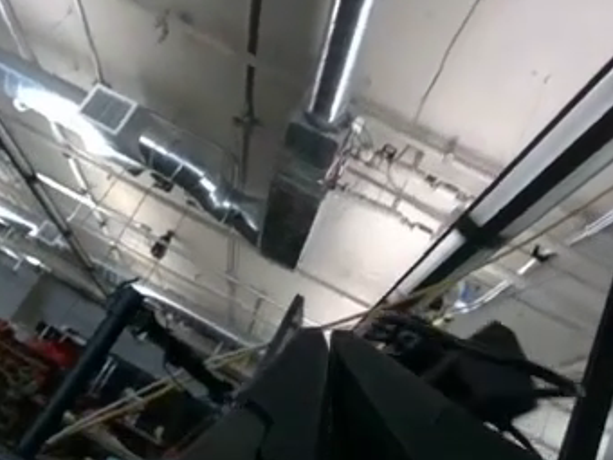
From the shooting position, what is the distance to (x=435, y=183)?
3433 millimetres

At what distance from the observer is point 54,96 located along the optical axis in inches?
157.07

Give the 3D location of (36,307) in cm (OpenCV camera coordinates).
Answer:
(-226.6, 65.1, 475.1)

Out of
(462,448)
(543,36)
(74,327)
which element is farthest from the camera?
(74,327)

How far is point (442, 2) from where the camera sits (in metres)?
2.497

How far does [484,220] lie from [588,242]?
1.215 meters

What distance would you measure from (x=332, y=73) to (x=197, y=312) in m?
3.474

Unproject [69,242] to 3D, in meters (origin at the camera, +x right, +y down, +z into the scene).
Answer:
(-2.084, 0.112, 5.008)

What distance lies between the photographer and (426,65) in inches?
110.57

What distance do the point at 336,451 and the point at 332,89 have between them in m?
2.815

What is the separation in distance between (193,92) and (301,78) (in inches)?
33.09

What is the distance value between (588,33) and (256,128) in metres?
1.948

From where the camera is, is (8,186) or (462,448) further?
(8,186)

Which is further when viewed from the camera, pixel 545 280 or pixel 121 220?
pixel 121 220

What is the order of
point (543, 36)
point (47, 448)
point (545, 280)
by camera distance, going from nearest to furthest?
point (47, 448) → point (543, 36) → point (545, 280)

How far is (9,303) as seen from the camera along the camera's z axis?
468.2 centimetres

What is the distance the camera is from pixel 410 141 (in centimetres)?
328.5

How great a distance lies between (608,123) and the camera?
177.0 cm

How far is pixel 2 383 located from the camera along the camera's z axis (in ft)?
13.197

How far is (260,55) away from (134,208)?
2.450m

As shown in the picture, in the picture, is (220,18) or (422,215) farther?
(422,215)

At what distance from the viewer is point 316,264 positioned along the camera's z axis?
4822 millimetres

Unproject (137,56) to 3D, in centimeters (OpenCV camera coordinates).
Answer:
(-103.7, -105.8, 355.7)
